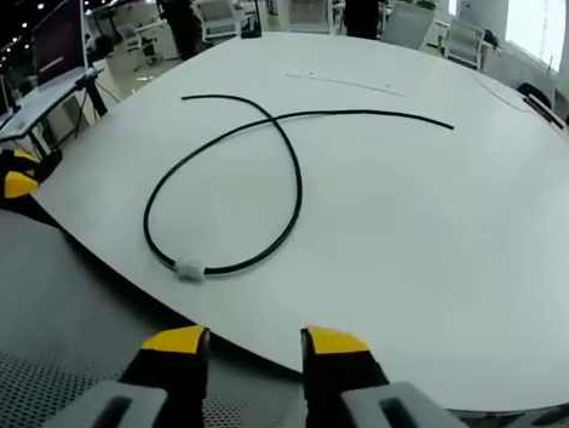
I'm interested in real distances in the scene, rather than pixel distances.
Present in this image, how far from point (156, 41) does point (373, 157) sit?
484.3 centimetres

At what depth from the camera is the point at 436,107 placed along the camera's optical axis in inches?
18.57

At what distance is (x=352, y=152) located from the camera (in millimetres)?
363

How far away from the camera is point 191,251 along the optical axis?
0.872 feet

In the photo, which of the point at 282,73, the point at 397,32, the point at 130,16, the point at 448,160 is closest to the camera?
the point at 448,160

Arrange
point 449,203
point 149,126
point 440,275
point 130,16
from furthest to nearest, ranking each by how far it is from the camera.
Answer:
point 130,16 → point 149,126 → point 449,203 → point 440,275

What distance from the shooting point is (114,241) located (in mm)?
276

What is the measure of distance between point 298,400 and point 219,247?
6.86 inches

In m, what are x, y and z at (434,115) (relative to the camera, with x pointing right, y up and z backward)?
(0.320, 0.205, -0.445)

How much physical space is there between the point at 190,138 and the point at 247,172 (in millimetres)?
152

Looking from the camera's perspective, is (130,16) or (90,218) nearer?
(90,218)

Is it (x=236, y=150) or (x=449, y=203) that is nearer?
(x=449, y=203)

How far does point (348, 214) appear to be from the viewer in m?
0.29

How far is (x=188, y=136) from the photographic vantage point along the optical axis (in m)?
0.42

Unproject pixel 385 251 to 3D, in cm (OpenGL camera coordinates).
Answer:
(10.8, -3.9, -25.6)

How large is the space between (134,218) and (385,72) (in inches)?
27.74

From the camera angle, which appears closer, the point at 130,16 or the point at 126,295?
the point at 126,295

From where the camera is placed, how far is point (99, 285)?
23.6cm

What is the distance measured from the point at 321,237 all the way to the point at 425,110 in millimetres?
403

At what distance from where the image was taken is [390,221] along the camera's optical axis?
28.1 cm

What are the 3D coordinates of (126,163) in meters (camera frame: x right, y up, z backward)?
(-0.278, 0.092, -0.384)

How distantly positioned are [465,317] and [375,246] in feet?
0.43

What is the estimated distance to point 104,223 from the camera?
0.30 metres
